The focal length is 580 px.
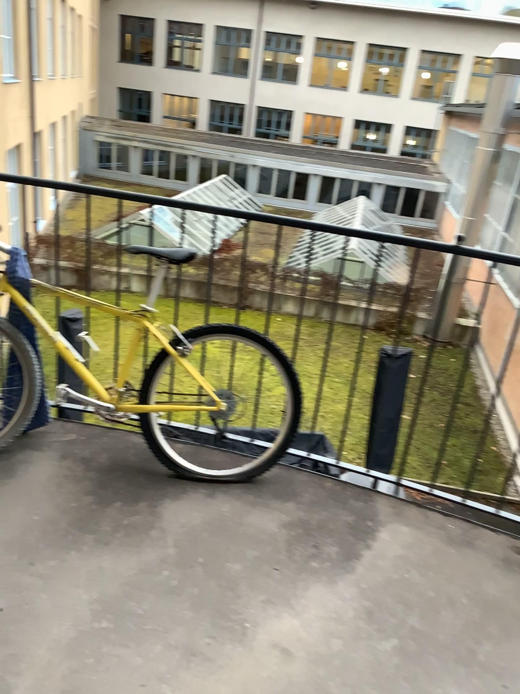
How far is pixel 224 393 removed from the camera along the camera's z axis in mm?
2270

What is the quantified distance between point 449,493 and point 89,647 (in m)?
1.42

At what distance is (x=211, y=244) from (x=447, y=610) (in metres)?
1.49

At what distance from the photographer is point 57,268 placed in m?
2.30

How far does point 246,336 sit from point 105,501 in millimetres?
799

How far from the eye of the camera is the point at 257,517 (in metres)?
2.11

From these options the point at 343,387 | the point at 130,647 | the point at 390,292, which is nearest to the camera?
the point at 130,647

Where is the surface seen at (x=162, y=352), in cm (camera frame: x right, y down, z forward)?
(-38, 5, 224)

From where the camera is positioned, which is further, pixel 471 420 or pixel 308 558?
pixel 471 420

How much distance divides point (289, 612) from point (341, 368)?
3.04ft

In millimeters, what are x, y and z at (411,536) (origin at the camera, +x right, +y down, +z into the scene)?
(556, 718, 2096)

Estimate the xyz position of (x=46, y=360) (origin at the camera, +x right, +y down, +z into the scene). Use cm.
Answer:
(-84, 8, 226)

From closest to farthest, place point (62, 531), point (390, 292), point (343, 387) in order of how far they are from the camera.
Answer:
point (62, 531), point (390, 292), point (343, 387)

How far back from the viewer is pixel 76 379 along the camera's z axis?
2.44 metres

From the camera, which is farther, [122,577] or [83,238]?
[83,238]

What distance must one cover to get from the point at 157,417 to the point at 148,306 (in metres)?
0.44

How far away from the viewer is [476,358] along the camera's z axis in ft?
6.94

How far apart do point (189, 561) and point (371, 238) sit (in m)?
1.27

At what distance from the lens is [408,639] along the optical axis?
5.55 ft

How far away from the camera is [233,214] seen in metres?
2.16

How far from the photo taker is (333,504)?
2.22 metres

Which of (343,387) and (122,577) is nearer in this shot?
(122,577)

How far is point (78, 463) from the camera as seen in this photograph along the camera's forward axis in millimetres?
2260
